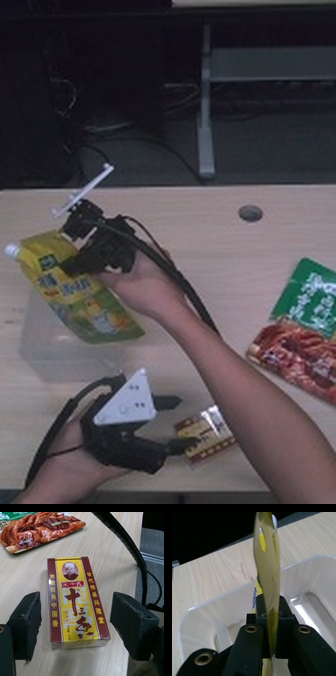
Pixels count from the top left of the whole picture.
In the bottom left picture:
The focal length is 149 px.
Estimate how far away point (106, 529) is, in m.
0.298
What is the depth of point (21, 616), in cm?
7.2
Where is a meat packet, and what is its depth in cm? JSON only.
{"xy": [35, 527], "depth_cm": 27.5}
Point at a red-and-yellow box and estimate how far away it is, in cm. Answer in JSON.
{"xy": [76, 603], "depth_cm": 16.4}
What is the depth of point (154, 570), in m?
1.128
